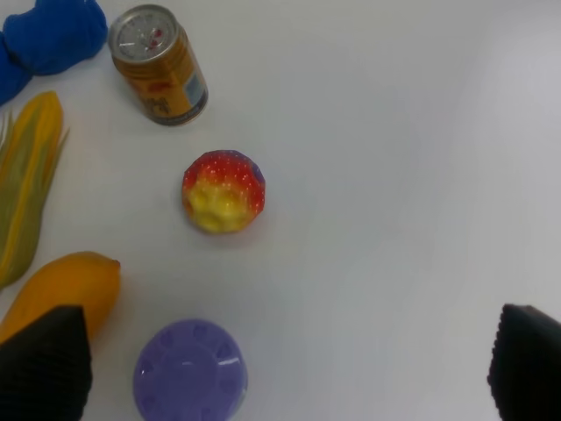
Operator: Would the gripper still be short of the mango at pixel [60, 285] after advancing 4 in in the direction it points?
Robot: yes
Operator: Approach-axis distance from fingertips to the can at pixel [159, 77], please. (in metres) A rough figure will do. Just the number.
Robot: 0.33
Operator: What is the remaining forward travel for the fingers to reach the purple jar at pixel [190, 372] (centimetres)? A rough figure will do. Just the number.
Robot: 17
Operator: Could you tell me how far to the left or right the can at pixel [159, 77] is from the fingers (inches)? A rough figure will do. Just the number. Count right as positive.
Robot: -4
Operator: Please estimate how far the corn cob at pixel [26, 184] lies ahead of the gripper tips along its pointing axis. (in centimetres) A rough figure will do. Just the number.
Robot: 31
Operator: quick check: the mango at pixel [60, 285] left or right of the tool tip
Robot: left
